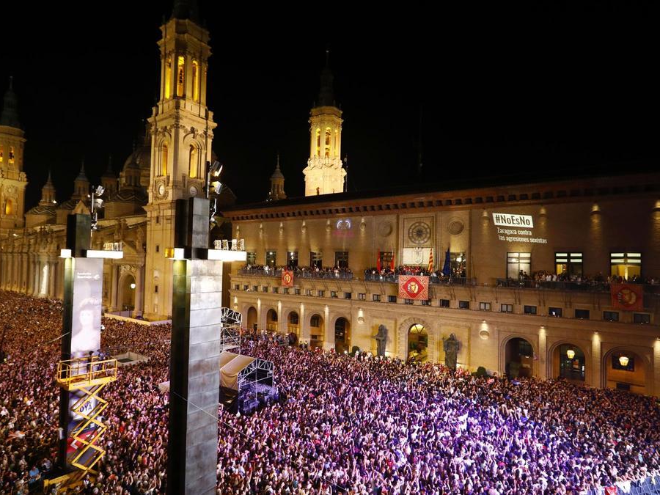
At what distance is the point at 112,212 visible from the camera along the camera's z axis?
6834 centimetres

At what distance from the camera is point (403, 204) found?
37169 millimetres

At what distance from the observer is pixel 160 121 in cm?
5020

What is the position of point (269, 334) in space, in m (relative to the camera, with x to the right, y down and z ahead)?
(-5.80, 8.21, 41.05)

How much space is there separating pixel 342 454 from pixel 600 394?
1612 cm

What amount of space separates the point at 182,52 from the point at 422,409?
4673 centimetres

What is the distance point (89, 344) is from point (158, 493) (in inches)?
216

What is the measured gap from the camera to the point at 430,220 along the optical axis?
119 feet

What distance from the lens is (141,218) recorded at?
62.9m

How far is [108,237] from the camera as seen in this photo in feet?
197

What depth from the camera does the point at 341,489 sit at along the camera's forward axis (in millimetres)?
12853

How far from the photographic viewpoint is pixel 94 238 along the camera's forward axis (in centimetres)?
6217

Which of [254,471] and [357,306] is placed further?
[357,306]

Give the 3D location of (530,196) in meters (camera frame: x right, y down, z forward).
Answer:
(14.09, -3.58, 31.79)

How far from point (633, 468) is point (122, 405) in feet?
63.5

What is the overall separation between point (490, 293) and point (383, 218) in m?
11.4

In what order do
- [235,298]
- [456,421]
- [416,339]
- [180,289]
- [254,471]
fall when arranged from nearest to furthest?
[180,289] → [254,471] → [456,421] → [416,339] → [235,298]

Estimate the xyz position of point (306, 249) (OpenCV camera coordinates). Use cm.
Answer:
(-238, 22, 4350)

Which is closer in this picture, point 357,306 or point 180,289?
point 180,289

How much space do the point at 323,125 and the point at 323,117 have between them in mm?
974

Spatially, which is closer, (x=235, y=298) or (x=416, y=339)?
(x=416, y=339)

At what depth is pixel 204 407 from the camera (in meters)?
10.2

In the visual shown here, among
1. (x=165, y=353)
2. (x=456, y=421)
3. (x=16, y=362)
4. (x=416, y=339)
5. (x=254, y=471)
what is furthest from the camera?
(x=416, y=339)
